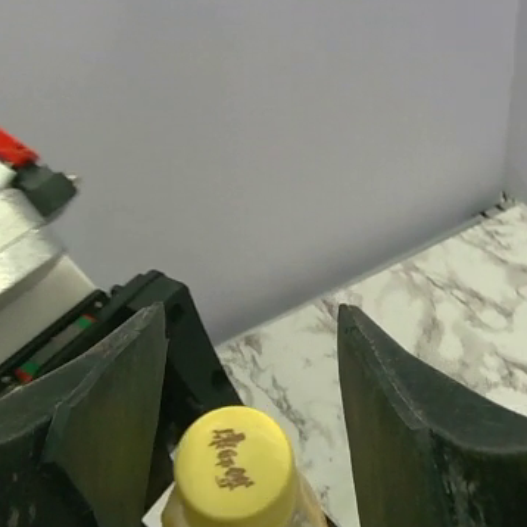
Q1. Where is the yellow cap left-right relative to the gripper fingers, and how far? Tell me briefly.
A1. Roughly 0.4 centimeters left.

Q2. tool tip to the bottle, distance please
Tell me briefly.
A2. 4.7 centimeters away.

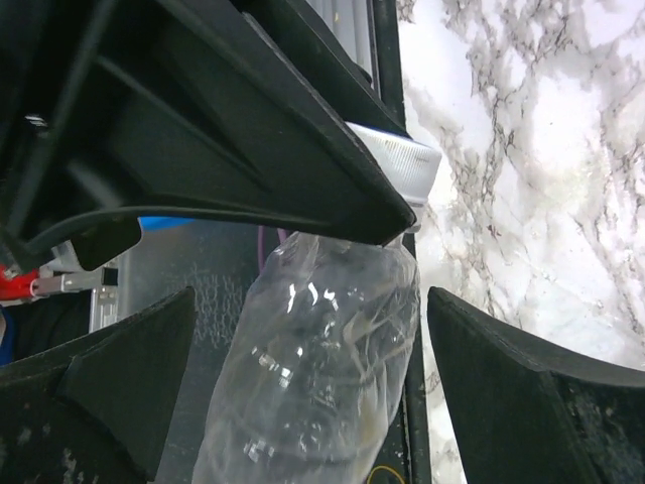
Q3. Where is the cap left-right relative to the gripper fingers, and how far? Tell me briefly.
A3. Roughly 2.8 centimeters right.

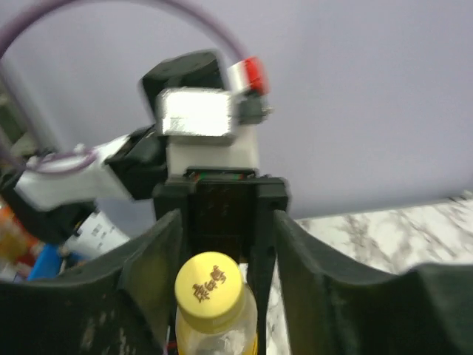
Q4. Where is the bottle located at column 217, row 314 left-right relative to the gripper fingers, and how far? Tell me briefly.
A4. Roughly 0.2 centimeters left.

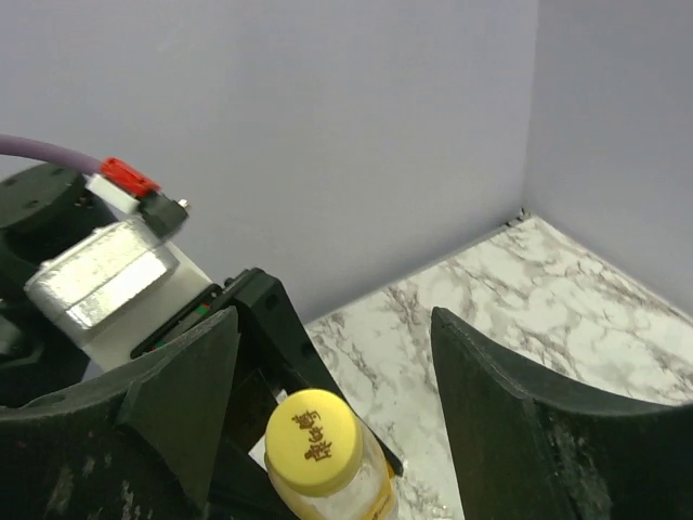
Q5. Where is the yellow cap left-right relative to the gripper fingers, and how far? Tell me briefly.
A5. Roughly 0.6 centimeters left.

